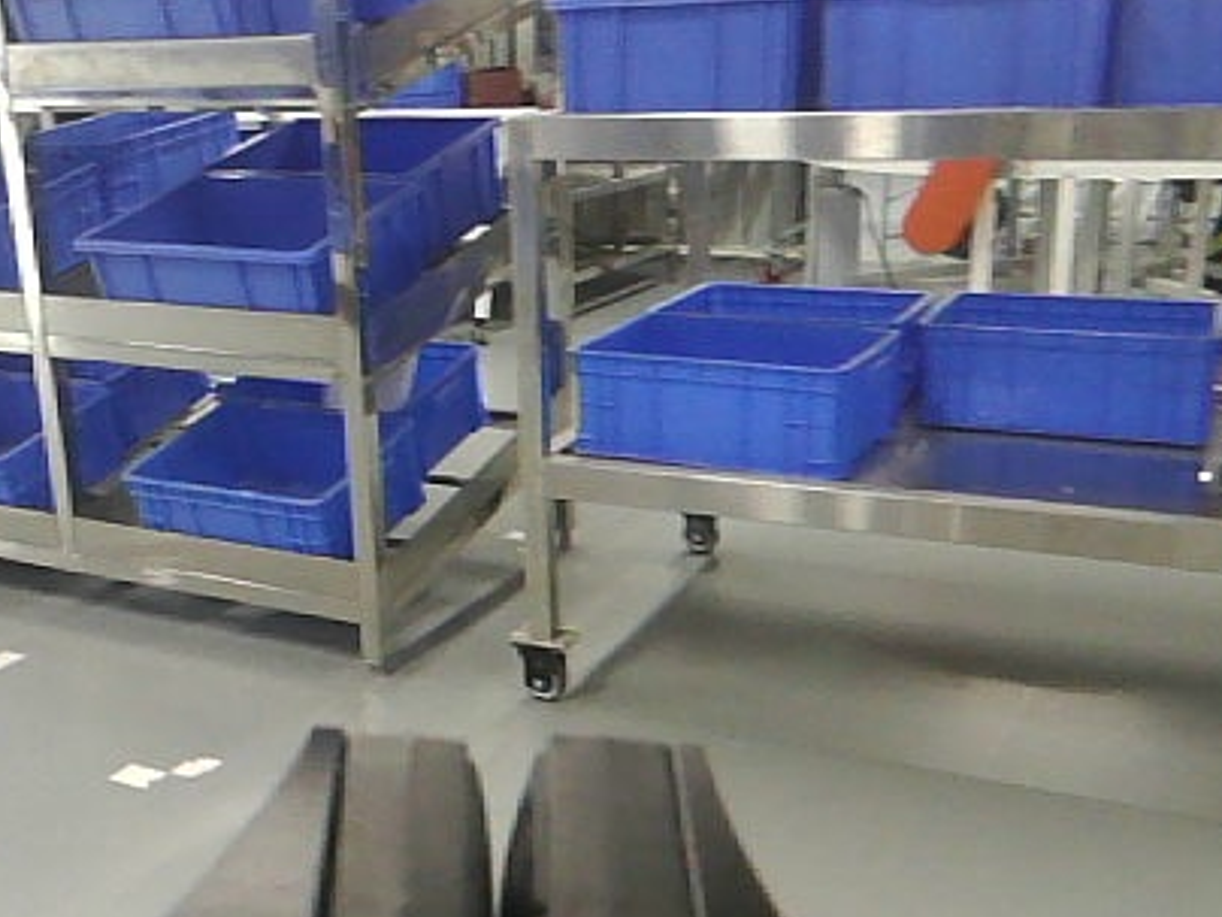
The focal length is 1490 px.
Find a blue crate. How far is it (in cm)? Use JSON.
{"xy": [954, 40], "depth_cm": 182.0}
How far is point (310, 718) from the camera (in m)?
2.176
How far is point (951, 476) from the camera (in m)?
1.981
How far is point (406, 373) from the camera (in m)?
2.519
